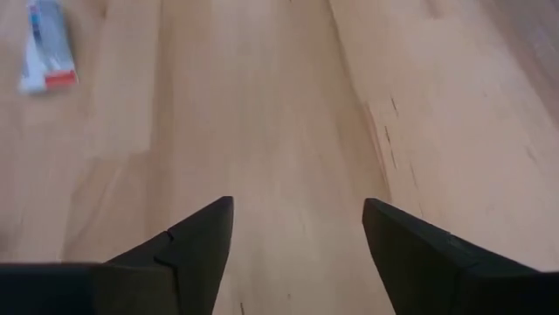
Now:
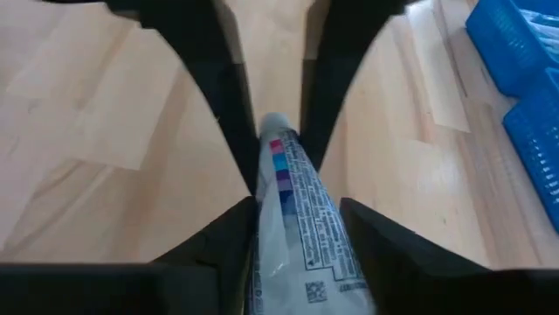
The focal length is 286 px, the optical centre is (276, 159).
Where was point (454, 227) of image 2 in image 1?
[500, 96]
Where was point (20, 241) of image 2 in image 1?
[73, 239]
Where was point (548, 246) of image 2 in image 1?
out of view
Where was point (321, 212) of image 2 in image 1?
moved
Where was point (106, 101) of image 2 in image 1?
[103, 100]
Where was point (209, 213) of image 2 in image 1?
[224, 167]
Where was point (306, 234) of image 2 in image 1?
moved
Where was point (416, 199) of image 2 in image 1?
[443, 82]
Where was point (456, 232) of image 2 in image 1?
[503, 99]
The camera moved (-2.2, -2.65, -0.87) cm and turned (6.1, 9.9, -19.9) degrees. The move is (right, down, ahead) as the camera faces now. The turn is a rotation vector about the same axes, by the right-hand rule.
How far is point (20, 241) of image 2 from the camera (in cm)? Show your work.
In image 1: (73, 239)
Lens distortion: small
Corrected for the turn = (73, 239) rotated by (-6.1, -9.9, 19.9) degrees = (-44, 189)
Parallax in x = -44 - 20 = -64 px
Pixels from centre = -44 - 276 = -320 px
Depth = (focal length * move right - pixels from centre * move ahead) / parallax = (286 * (-2.2) - (-320) * (-0.87)) / (-64) = (-629.2 - 278.4) / (-64) = -907.6 / (-64) = 14.2 cm
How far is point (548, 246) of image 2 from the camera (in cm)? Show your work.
In image 1: out of view, so can't triangulate
Depth by eye ≈ 23.0 cm
